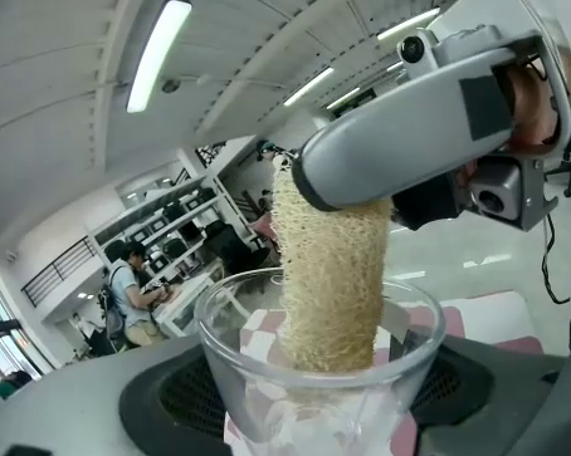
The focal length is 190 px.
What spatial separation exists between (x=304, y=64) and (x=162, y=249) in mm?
3941

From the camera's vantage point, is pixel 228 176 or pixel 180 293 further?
pixel 228 176

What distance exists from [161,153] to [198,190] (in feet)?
2.977

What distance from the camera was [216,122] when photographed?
3.500 metres

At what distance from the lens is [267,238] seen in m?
2.623

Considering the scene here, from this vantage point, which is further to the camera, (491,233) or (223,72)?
(223,72)

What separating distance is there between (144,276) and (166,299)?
0.577m

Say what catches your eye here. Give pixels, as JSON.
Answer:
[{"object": "cup", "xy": [316, 446]}, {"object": "sponge", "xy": [328, 280]}]

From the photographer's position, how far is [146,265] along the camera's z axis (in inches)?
81.70

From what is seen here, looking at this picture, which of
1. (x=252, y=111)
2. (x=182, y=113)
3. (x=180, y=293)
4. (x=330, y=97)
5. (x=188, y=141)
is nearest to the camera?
(x=180, y=293)

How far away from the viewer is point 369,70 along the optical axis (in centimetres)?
426.4

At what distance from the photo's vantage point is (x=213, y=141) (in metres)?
3.767

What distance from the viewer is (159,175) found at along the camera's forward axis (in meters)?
7.926

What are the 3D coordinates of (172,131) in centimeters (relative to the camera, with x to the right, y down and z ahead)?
(-195.9, -165.0, 291.0)

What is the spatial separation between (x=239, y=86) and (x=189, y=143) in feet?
4.663

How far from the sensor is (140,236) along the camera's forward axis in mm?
2111

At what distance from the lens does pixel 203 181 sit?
10.416 ft

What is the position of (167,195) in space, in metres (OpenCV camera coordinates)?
(-1.699, -0.477, 2.570)
